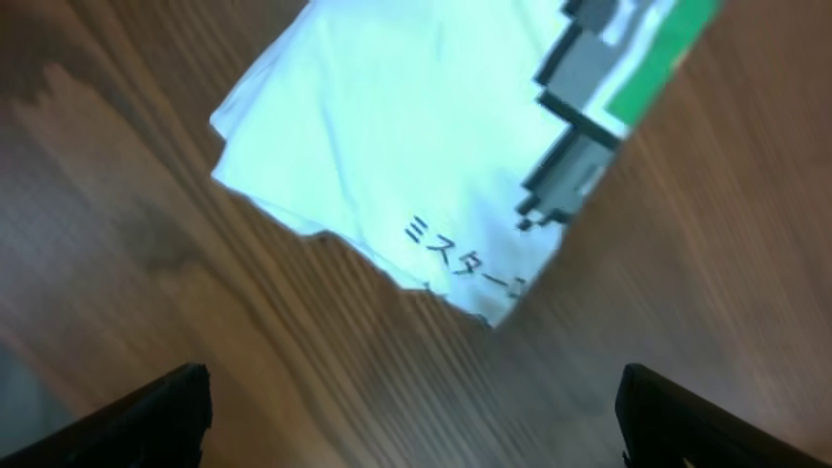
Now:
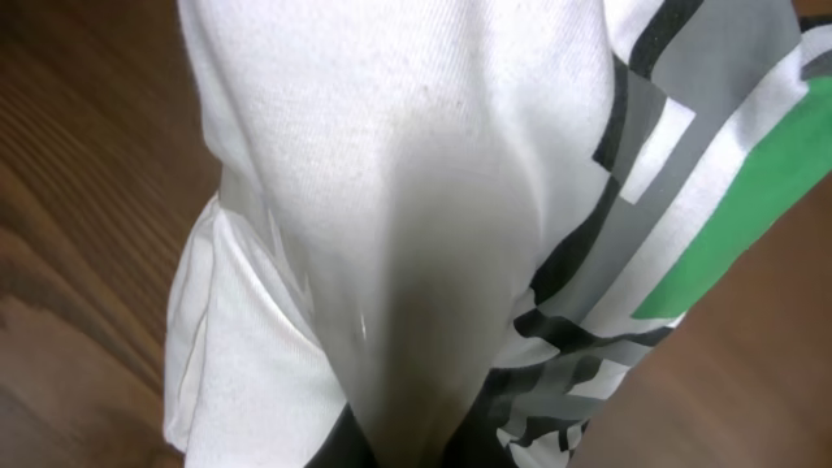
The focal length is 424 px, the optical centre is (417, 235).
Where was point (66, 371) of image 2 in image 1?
[107, 154]
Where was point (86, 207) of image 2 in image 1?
out of view
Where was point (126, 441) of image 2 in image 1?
[158, 236]
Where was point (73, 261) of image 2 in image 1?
[117, 38]
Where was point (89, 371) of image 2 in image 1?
[127, 159]
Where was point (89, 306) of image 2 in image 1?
[130, 90]
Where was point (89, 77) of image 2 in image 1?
out of view
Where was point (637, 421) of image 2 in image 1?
[672, 339]
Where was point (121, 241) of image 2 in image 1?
[167, 23]
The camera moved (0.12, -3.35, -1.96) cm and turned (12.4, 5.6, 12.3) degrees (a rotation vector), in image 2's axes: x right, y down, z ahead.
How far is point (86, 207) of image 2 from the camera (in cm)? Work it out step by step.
Match in image 1: out of view, so can't triangulate
Depth by eye ~ 23.2 cm
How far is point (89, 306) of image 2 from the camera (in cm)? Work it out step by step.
Match in image 1: (130, 90)
Lens distortion: small
Without the rotation = (130, 90) rotated by (-12.4, -5.6, -12.3) degrees = (61, 249)
Disparity in y = 249 - 306 = -57 px
Pixels from centre = 249 - 235 = 14 px
Depth = (focal length * move down - pixels from centre * move ahead) / disparity = (424 * (-3.35) - 14 * (-1.96)) / (-57) = (-1420.4 - (-27.44)) / (-57) = -1392.96 / (-57) = 24.4 cm
